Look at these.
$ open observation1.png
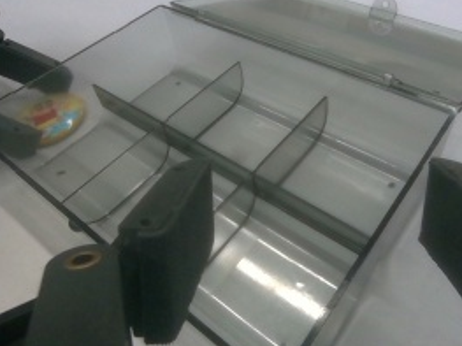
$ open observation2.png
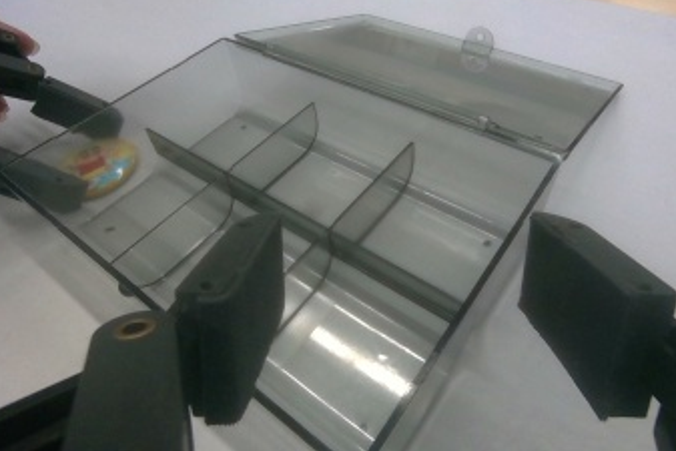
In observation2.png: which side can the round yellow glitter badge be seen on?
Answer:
Left
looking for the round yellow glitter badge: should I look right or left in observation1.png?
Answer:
Left
